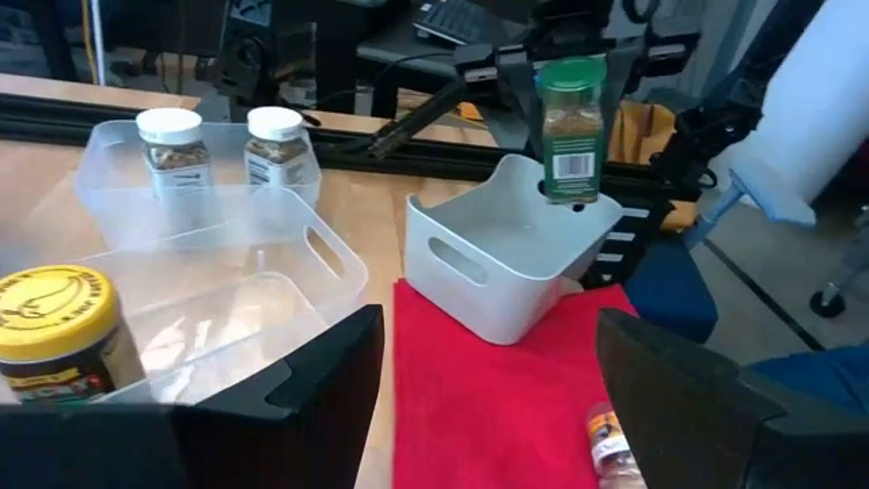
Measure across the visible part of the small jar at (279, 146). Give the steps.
Physical span ~ 5.6 cm
Endpoints: (246, 146), (311, 146)
Span in pixels = 311 - 246 = 65 px
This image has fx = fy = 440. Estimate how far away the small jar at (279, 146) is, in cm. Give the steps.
Depth = focal length * physical span / span in pixels = 440 * 5.6 / 65 = 37.9 cm
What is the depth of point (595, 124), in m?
0.298
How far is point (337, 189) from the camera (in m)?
0.508
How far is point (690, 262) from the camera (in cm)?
102.7
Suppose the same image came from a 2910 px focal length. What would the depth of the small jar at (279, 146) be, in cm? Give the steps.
Depth = focal length * physical span / span in pixels = 2910 * 5.6 / 65 = 250.7 cm
